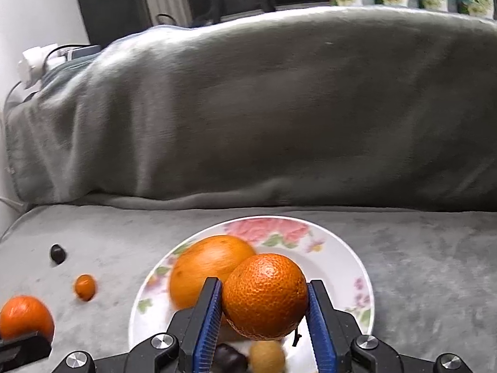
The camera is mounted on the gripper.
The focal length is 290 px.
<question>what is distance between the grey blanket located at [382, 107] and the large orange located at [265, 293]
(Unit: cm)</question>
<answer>19.6 centimeters</answer>
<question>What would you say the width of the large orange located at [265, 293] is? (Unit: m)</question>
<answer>0.033 meters</answer>
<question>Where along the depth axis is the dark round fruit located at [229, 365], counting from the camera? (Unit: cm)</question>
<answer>16.6 centimeters</answer>
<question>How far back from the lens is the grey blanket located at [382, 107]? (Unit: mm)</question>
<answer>218 millimeters</answer>
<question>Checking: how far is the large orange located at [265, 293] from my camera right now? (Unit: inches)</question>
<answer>4.0 inches</answer>
